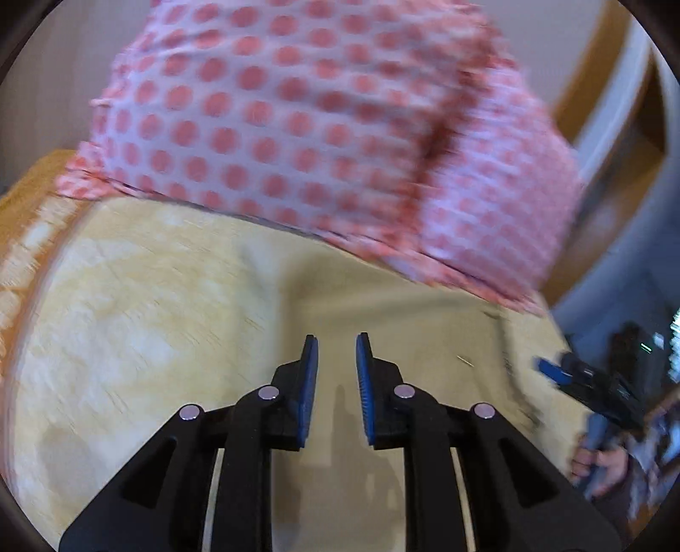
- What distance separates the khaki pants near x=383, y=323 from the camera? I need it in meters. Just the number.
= 0.227
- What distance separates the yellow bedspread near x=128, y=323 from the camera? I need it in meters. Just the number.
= 0.143
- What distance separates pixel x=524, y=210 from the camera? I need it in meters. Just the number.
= 0.349
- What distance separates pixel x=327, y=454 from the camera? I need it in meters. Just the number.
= 0.146
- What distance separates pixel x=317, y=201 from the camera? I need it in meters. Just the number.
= 0.284
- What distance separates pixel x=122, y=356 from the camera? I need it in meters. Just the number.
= 0.126
